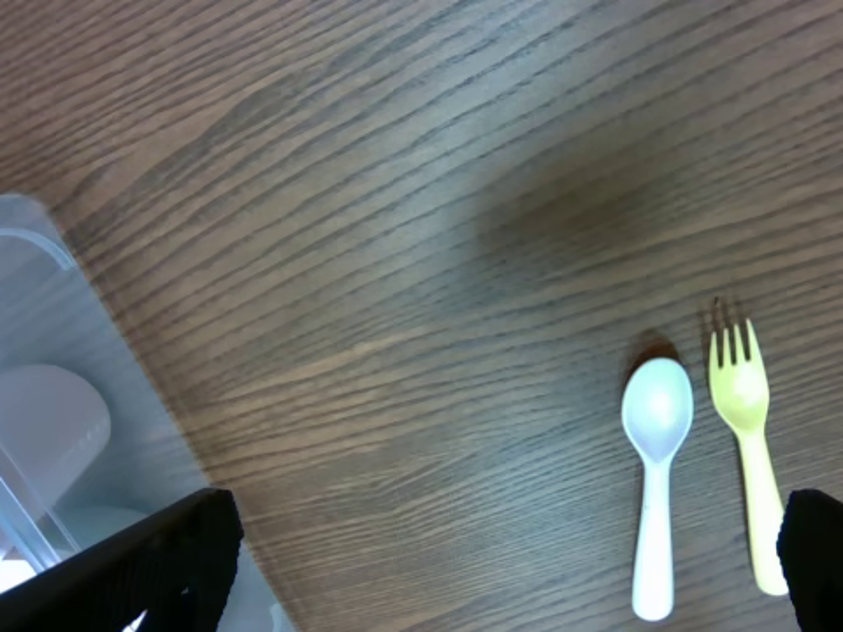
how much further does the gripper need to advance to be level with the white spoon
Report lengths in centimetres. 15 centimetres.
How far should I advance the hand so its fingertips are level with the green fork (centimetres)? 15 centimetres or so.
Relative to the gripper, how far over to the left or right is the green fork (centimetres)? Estimate: 11 centimetres right.
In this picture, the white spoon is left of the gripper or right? I'd say right.
